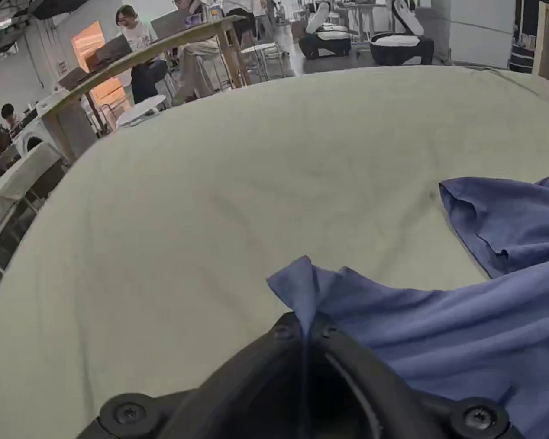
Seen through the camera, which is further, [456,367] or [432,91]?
[432,91]

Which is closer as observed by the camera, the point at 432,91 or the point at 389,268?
the point at 389,268

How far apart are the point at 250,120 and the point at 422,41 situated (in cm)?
259.0

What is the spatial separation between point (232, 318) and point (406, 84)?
2.154ft

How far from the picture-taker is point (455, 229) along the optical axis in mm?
209

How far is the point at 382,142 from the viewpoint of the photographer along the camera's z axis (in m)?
0.347

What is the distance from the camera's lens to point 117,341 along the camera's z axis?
21.8 cm

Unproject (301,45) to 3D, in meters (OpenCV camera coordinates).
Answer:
(0.297, -2.323, 2.747)

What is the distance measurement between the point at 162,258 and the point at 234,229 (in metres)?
0.098

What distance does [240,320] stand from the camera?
0.210 meters

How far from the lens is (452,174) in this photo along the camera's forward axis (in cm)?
26.6

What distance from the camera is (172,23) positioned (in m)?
1.299

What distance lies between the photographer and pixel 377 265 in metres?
0.214

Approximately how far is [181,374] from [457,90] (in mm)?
772

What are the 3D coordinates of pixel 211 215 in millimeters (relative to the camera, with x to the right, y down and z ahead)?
(-83, -5, 318)

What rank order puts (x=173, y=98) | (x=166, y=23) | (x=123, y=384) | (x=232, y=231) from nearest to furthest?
(x=123, y=384)
(x=232, y=231)
(x=166, y=23)
(x=173, y=98)

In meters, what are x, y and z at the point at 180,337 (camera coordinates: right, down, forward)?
(-0.092, 0.112, 0.210)

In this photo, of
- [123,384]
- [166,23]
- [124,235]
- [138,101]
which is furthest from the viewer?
[138,101]

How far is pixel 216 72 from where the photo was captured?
7.045 feet

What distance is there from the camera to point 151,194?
15.54 inches

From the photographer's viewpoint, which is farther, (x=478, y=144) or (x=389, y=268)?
(x=478, y=144)

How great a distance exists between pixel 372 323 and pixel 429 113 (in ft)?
1.454

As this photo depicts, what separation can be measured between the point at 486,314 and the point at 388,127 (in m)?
0.350
